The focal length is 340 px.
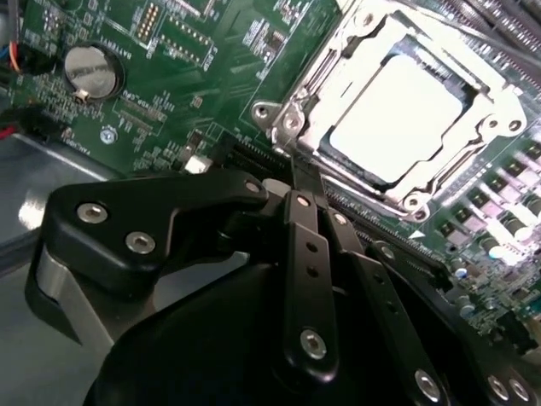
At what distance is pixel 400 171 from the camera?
0.495 ft

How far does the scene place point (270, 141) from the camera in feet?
0.493

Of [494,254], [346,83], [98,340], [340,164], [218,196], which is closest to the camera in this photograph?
[98,340]

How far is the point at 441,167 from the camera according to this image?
0.151m

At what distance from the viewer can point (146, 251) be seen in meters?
0.073

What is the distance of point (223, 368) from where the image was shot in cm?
6.3

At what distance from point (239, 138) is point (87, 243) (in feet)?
0.305

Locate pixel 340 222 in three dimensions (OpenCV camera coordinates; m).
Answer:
(0.026, 0.007, 0.126)

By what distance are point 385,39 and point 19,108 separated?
0.145 metres

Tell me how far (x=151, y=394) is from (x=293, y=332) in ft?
0.090

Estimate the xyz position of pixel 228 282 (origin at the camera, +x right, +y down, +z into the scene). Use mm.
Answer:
(-10, 19, 83)

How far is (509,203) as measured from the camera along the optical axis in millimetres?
161

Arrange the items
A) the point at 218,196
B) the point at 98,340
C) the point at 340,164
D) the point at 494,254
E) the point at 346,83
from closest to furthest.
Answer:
the point at 98,340, the point at 218,196, the point at 346,83, the point at 340,164, the point at 494,254

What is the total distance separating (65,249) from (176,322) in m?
0.029

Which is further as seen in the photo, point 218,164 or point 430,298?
point 218,164

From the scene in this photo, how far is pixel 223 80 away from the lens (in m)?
0.138

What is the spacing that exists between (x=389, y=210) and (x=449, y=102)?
0.180 feet

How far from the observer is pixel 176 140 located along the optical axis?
0.499ft

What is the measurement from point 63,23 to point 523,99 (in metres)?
0.187

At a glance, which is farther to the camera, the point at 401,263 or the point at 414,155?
the point at 414,155

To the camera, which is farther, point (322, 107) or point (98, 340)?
point (322, 107)

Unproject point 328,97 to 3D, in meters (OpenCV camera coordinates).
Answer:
(0.023, -0.042, 0.134)

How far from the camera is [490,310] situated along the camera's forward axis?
206 mm
